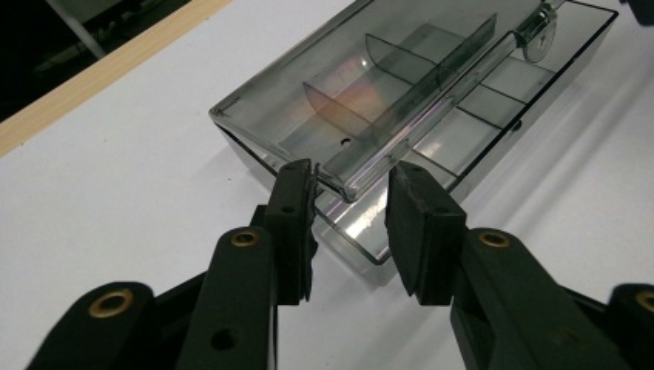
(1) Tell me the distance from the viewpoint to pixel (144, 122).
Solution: 26.7cm
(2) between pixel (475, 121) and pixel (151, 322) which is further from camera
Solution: pixel (475, 121)
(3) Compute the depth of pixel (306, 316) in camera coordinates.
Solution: 16.3cm
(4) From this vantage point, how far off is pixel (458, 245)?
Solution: 7.7cm
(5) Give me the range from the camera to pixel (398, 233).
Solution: 9.7cm
